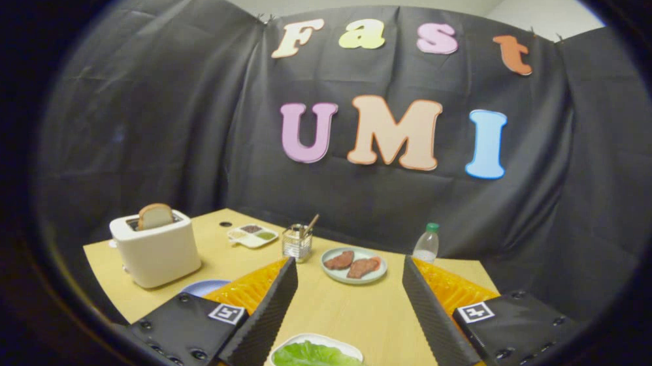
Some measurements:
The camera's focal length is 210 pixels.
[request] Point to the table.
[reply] (x=337, y=306)
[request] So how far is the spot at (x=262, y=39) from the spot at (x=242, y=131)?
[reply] around 736 mm
